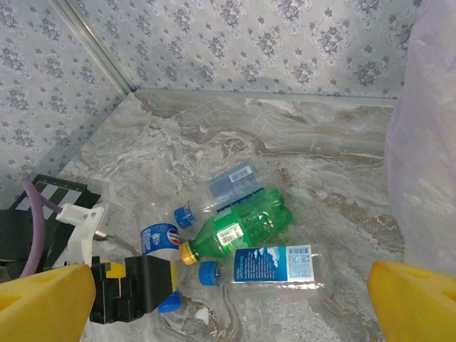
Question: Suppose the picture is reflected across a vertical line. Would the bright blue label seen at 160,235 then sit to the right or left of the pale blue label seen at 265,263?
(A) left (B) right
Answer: B

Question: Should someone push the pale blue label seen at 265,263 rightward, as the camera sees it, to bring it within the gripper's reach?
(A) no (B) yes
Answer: A

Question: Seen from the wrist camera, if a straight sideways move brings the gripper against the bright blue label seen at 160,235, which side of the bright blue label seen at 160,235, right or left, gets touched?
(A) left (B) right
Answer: B

